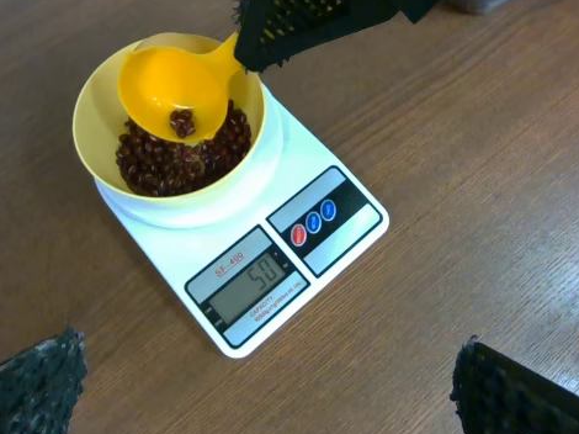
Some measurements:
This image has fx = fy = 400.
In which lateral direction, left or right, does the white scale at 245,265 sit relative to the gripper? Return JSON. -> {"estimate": "left"}
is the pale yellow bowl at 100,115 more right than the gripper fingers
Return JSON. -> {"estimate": false}
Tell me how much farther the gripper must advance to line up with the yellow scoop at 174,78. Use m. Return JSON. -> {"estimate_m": 0.182}
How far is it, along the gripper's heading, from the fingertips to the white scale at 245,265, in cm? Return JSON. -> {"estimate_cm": 16.4}
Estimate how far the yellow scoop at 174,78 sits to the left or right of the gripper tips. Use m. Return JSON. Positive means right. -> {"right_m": -0.061}
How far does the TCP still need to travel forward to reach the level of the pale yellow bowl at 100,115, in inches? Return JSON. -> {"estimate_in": 7.8}
